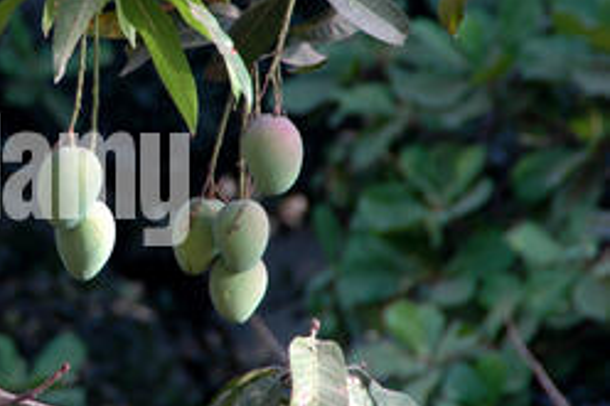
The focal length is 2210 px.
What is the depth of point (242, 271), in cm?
241.2
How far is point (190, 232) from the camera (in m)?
2.47
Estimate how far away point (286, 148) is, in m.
2.38
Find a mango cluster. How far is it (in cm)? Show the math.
Position in the image: (239, 222)
Edges: (212, 303), (281, 116)
Size in pixels = √((281 − 212)² + (303 − 116)²) = 199 px
Actual size ≈ 21.6 cm
Distance = focal length × actual size ÷ size in pixels = 2210 × 21.6 ÷ 199 = 239.9 cm
